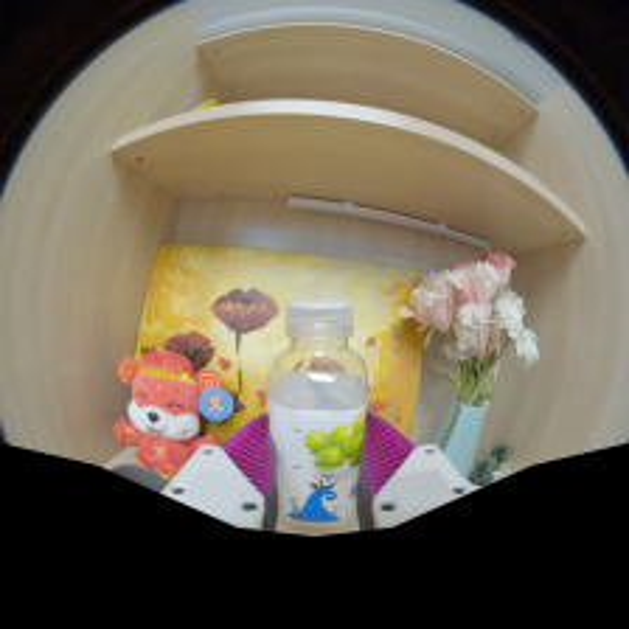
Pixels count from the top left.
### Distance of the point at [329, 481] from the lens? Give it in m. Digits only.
0.109

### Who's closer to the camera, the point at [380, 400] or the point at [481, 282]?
point at [481, 282]

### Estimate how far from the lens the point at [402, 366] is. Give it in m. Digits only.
0.362

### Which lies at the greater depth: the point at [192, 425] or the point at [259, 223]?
point at [259, 223]

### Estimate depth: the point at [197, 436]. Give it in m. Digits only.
0.311

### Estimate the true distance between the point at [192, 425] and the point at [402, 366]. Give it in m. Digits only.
0.323

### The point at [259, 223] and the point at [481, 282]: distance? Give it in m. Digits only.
0.378

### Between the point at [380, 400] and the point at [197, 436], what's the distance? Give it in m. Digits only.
0.289

